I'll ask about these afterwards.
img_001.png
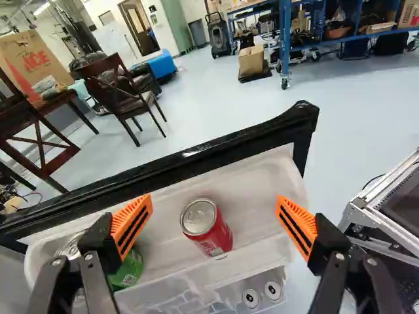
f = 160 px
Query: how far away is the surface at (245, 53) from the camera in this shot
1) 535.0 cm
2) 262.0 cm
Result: 2)
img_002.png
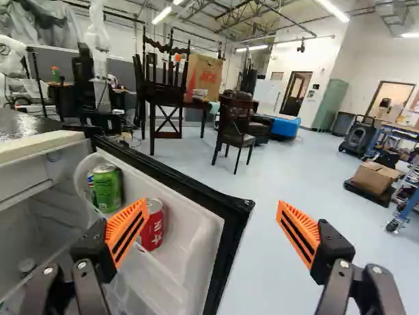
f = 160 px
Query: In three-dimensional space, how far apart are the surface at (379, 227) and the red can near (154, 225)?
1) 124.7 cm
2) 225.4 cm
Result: 2)
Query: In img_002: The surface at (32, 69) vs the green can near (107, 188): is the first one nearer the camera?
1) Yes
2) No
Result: 2)
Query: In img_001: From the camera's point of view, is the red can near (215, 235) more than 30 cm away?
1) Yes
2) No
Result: 2)
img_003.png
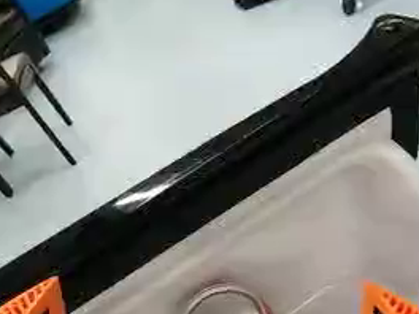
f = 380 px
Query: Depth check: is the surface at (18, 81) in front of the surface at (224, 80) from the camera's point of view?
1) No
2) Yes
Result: 2)
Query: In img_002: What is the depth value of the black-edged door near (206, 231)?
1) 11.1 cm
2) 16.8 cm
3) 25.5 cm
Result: 3)
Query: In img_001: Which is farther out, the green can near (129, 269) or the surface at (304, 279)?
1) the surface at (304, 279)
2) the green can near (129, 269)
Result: 1)
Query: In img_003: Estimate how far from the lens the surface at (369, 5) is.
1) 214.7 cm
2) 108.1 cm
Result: 1)
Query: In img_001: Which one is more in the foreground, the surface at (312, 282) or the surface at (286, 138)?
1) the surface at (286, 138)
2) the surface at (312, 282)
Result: 1)
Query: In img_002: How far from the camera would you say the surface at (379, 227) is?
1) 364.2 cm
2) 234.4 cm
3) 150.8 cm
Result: 3)
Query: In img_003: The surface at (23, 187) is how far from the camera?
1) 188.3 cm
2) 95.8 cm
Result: 1)
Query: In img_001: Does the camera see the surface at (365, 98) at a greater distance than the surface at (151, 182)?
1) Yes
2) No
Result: 1)
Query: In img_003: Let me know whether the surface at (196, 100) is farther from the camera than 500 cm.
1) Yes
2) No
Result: 2)
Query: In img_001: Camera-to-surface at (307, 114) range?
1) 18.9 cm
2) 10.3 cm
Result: 1)
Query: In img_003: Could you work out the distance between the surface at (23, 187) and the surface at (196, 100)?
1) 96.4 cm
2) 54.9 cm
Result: 1)
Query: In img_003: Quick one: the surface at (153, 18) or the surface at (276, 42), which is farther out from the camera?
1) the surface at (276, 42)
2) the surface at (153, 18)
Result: 2)
